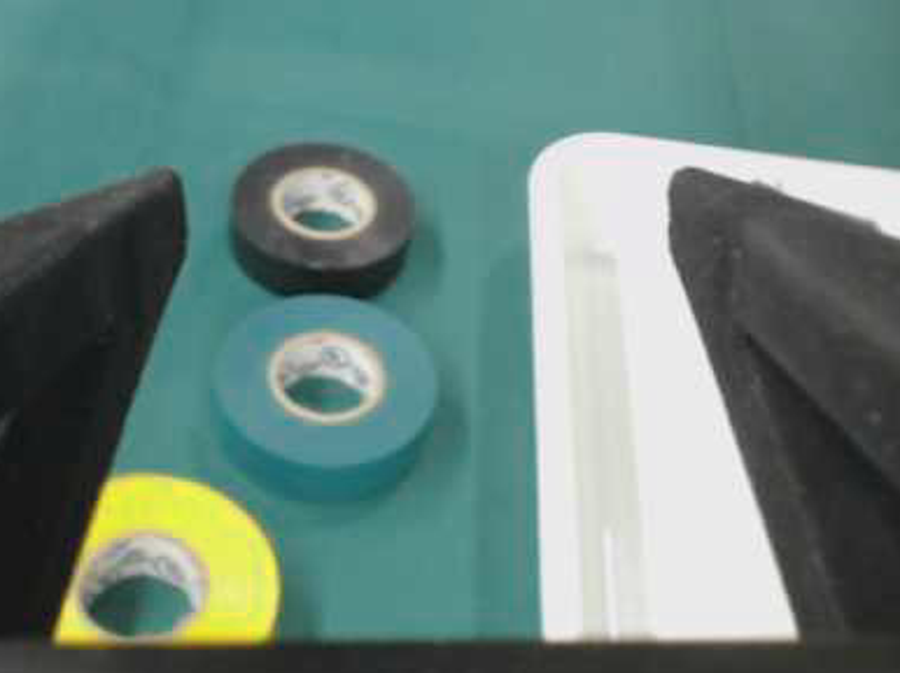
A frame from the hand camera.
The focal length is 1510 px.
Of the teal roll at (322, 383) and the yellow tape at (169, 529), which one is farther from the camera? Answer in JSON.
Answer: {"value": "teal roll"}
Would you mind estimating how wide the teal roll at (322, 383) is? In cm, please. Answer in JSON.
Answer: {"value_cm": 6.8}
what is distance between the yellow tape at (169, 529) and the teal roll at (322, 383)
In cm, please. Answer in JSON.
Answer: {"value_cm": 8.4}
